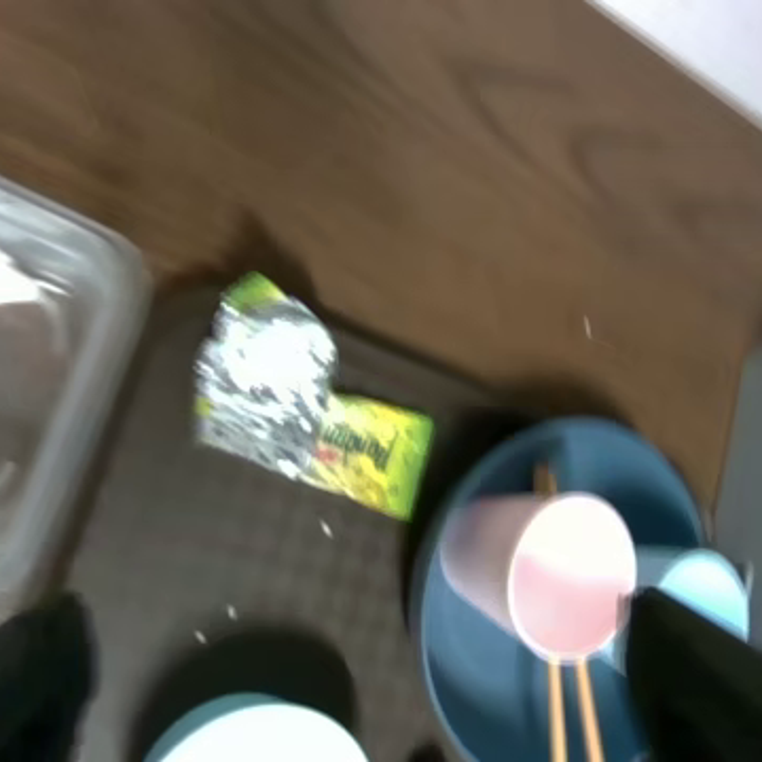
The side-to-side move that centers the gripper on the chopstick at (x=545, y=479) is 11.5 cm right.
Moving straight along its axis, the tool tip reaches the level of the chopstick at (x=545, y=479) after 27.0 cm.
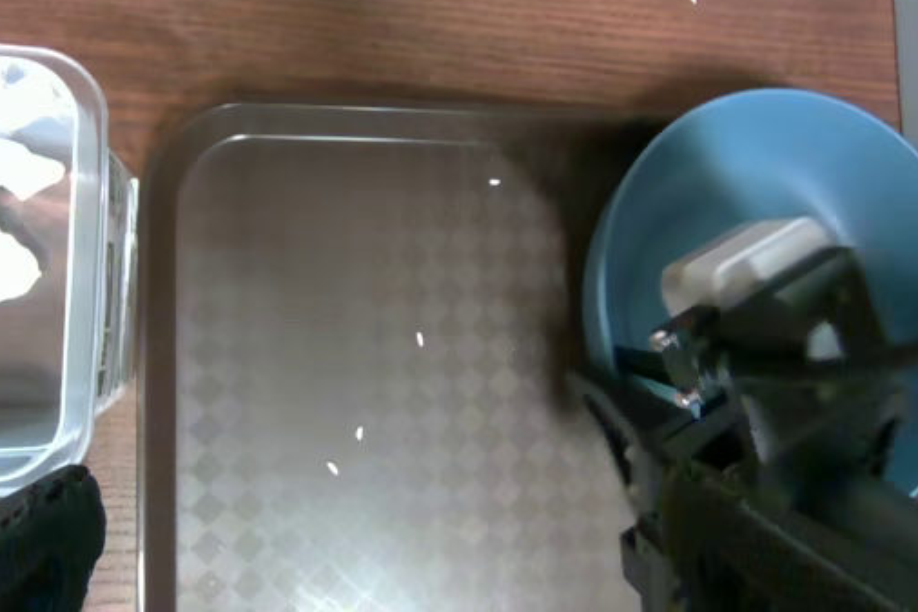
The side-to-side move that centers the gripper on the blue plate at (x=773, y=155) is 20.4 cm right.
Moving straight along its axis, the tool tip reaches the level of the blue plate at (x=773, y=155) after 22.8 cm.
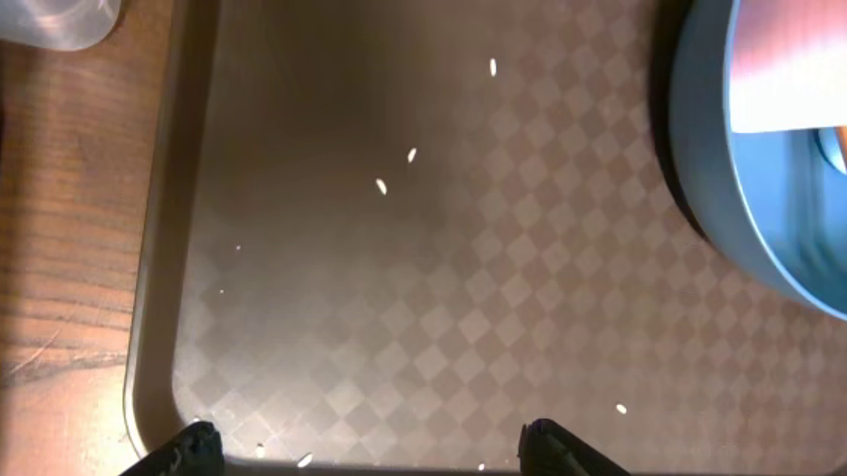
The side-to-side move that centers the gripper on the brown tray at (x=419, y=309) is 2.2 cm right.
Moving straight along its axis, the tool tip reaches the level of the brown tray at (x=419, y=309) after 10.8 cm.
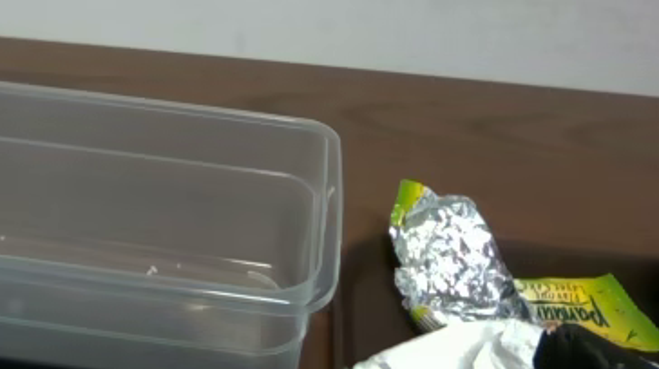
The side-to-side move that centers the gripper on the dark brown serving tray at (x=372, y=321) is 5.8 cm right.
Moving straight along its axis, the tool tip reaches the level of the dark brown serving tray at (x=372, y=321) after 17.4 cm.
